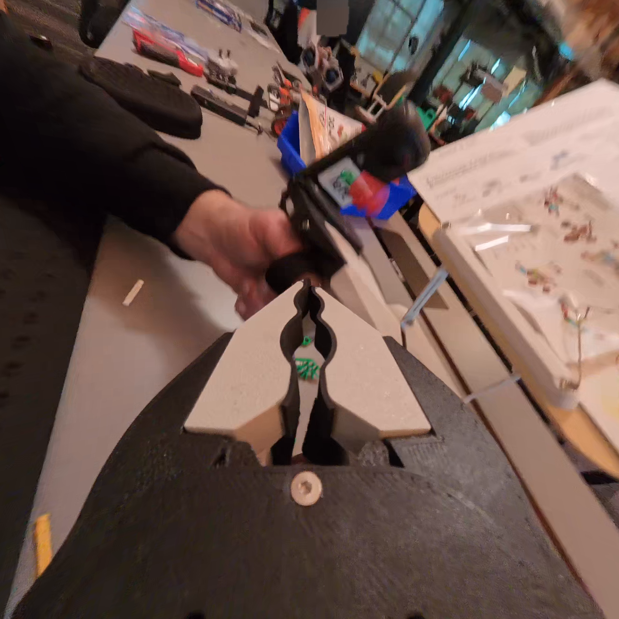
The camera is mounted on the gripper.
[INFO] nearer of the point at [395, 355] and the point at [379, 318]: point at [395, 355]
[INFO] line length the point at [49, 347] to the point at [395, 355] (cm): 26.0
[INFO] the point at [49, 347] depth (from camera) (cm): 20.3
